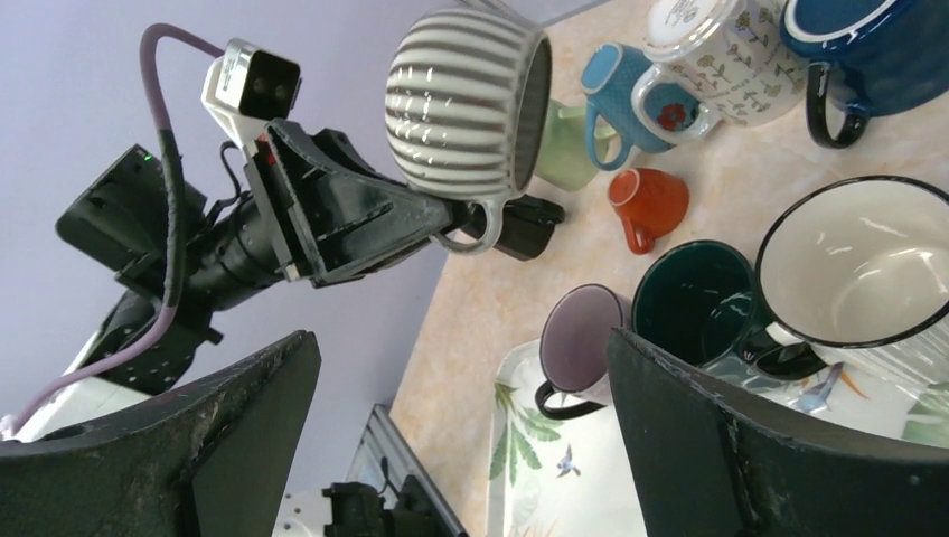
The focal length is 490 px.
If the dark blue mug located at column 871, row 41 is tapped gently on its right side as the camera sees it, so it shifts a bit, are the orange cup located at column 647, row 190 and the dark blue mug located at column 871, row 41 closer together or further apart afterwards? closer together
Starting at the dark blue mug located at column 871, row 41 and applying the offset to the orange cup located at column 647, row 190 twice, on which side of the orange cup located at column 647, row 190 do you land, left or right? left
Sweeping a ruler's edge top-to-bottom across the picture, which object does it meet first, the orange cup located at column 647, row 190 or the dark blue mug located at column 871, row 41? the dark blue mug
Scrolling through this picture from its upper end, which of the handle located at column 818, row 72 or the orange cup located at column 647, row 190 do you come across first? the handle
